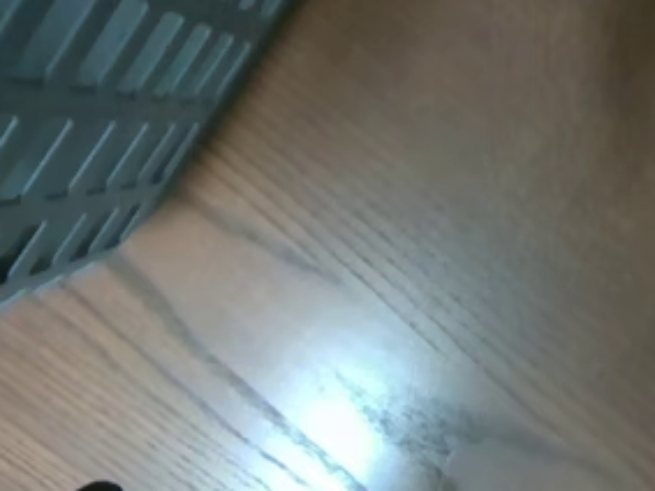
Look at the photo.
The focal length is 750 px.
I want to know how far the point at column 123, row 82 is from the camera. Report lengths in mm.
239
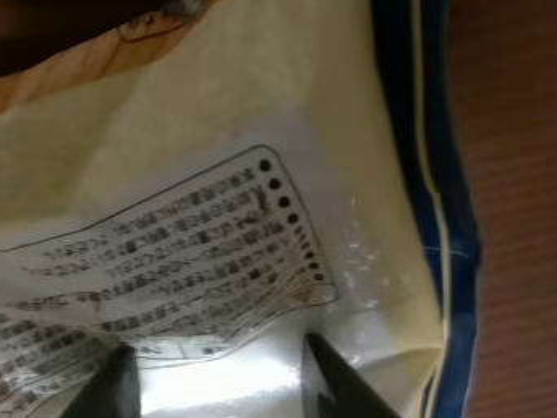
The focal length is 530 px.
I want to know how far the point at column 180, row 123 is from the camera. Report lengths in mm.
87
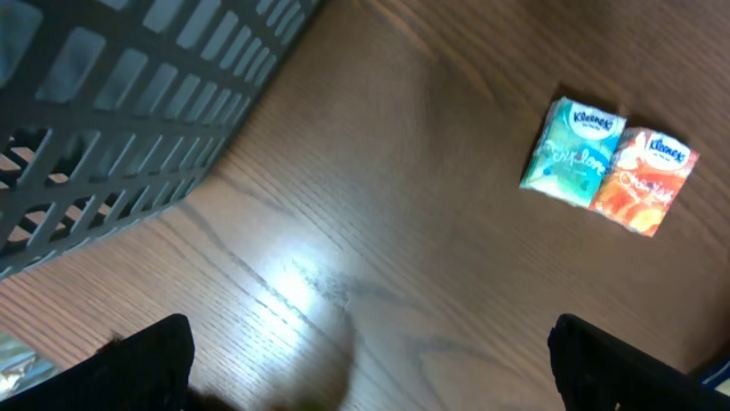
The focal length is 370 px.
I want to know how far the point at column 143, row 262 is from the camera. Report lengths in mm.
345
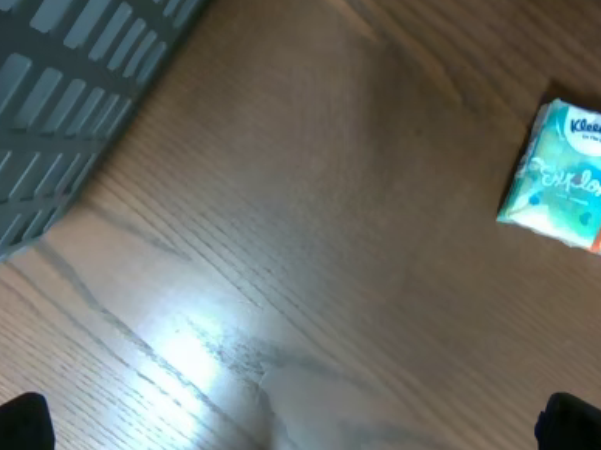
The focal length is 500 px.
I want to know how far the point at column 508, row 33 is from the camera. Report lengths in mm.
314
